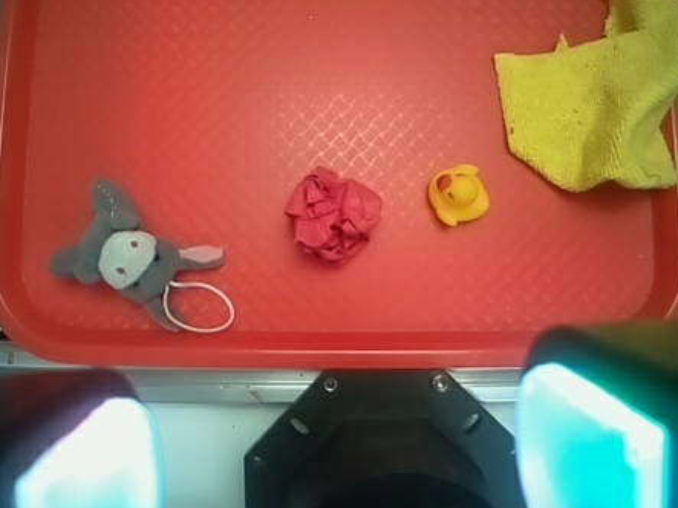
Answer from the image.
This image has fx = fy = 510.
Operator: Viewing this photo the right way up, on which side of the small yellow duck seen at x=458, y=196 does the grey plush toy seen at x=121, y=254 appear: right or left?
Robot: Left
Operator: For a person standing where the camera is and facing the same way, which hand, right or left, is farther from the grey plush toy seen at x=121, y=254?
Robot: Right
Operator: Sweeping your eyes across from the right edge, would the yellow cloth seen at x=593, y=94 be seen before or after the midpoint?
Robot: Before
